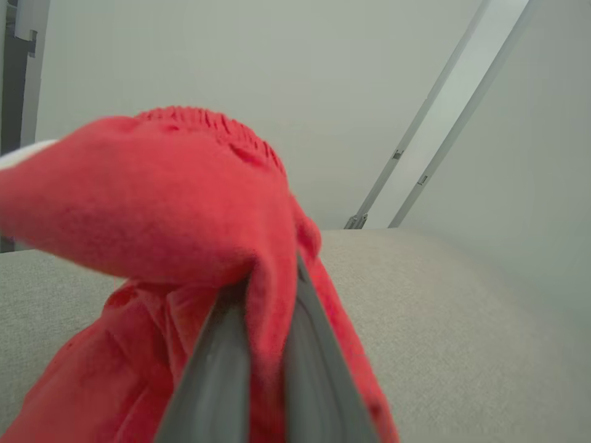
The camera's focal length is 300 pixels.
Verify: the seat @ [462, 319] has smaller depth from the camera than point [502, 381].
no

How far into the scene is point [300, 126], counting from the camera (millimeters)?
763 mm

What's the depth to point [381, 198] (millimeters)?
1268 mm

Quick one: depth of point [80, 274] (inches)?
10 in

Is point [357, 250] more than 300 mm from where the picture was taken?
yes

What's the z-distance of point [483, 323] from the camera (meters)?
0.46 m

